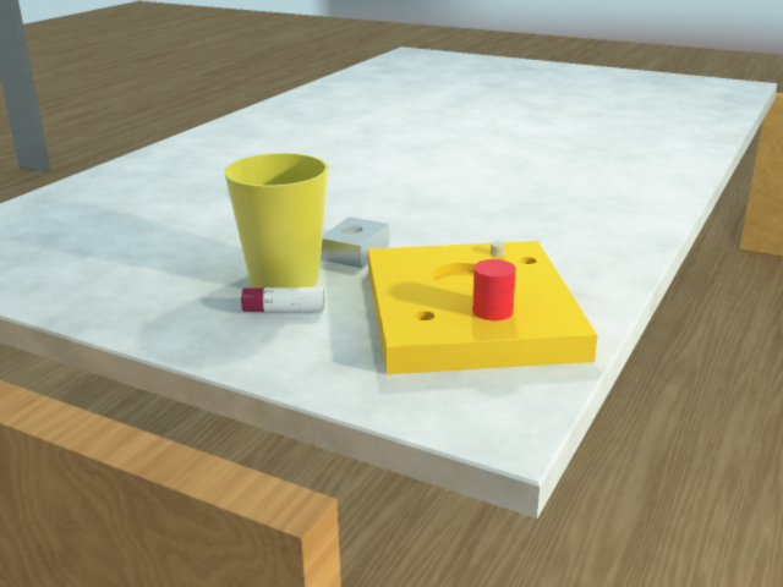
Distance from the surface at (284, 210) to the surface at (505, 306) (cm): 20.6 centimeters
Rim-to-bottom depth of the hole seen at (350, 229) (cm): 0.3 centimeters
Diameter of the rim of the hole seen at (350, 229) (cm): 2.3 centimeters
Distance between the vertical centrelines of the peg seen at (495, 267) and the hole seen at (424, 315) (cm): 5.6 centimeters
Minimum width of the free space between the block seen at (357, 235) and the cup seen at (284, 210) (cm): 1.8 centimeters
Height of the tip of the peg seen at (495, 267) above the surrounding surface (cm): 3.9 centimeters
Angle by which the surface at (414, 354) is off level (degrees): 90 degrees
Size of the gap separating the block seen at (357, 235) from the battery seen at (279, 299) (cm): 8.1 centimeters
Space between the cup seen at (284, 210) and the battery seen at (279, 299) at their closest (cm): 1.8 centimeters
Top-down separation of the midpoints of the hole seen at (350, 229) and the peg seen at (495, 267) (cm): 21.5 centimeters
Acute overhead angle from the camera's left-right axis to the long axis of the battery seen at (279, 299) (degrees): 1 degree
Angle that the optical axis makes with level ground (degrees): 27 degrees
